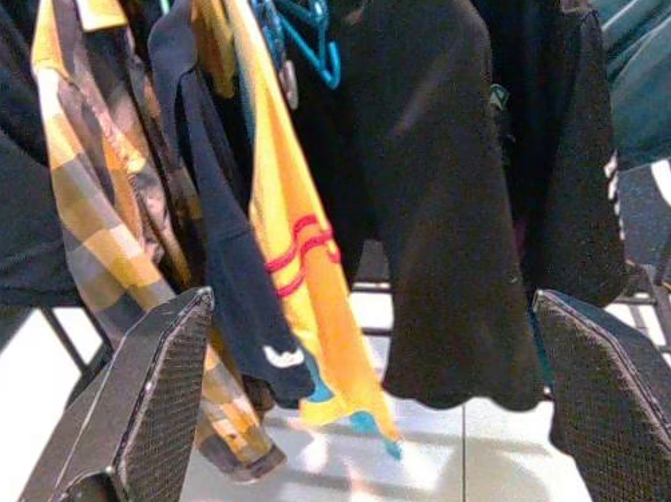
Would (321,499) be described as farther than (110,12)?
Yes

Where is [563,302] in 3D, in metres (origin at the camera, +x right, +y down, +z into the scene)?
(0.044, 0.010, 0.105)

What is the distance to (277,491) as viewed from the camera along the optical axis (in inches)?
34.64

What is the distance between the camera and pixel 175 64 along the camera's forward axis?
1.191ft

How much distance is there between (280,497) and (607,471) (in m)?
0.881

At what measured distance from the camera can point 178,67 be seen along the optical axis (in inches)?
14.28

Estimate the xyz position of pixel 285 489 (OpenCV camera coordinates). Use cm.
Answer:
(-8.2, 38.8, 88.1)

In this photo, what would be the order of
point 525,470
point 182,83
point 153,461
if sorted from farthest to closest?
1. point 525,470
2. point 182,83
3. point 153,461

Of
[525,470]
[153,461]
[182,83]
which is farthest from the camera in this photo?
[525,470]

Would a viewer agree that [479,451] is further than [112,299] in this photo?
Yes

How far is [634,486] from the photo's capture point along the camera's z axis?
77 mm

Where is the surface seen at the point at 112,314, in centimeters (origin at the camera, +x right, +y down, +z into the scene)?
(-20.2, 5.7, 48.4)

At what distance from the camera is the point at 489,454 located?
877 mm

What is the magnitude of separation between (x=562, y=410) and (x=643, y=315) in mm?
988

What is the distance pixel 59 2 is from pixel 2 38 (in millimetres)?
69

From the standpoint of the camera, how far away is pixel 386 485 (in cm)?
86.9

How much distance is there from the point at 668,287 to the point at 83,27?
1.054 m

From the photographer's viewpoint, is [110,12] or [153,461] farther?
[110,12]

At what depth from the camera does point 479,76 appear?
33.5 cm

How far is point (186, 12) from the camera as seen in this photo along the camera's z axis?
360 millimetres

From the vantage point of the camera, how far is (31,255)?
45.2 cm

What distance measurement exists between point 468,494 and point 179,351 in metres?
0.871

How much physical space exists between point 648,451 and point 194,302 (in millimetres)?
78
